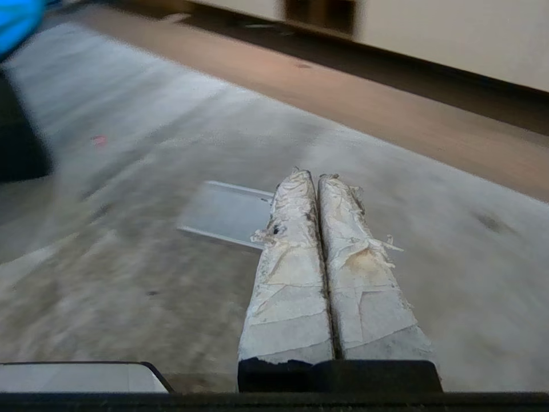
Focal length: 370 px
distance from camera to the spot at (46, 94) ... 1541 millimeters
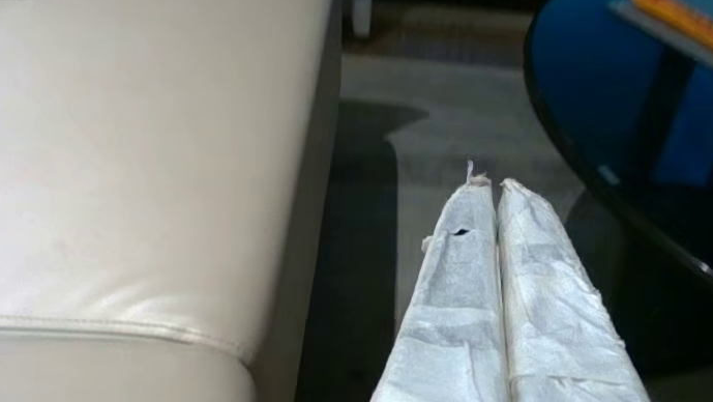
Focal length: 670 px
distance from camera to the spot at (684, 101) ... 715 millimeters
